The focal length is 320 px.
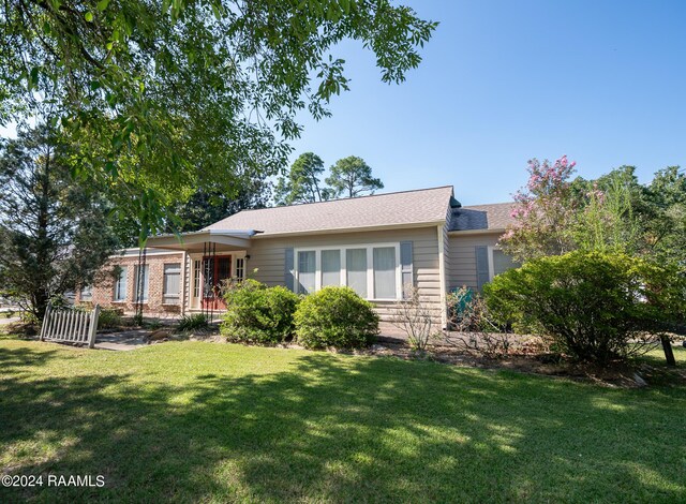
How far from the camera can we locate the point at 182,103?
623 cm

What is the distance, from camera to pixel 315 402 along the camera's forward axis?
403cm

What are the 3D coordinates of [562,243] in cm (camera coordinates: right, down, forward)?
(678, -25, 988)

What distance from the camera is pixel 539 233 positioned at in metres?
9.98

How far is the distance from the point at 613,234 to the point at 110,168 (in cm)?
1014

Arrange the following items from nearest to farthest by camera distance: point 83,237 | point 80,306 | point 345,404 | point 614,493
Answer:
point 614,493, point 345,404, point 83,237, point 80,306

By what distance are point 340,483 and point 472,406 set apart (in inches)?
88.9

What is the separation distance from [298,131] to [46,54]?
5127 mm

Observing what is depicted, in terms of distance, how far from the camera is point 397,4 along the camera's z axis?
506 cm

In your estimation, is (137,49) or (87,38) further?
(137,49)

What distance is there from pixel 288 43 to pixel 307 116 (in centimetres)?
155

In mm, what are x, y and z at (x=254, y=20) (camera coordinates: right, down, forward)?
(-1407, -3674, 5078)

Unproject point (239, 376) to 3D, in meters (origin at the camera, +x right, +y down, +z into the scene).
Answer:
(-1.67, 2.01, 5.14)

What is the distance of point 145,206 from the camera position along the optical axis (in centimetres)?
228

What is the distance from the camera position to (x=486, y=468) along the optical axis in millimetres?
2561

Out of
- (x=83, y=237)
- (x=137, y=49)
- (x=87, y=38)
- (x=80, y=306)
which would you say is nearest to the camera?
(x=87, y=38)

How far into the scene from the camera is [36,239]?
30.1ft

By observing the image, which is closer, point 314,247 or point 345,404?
point 345,404

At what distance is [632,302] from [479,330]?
2.76 metres

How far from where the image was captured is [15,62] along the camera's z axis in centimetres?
585

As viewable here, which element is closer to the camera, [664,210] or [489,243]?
[489,243]

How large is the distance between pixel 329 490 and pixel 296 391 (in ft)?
7.43

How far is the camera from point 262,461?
2627 mm
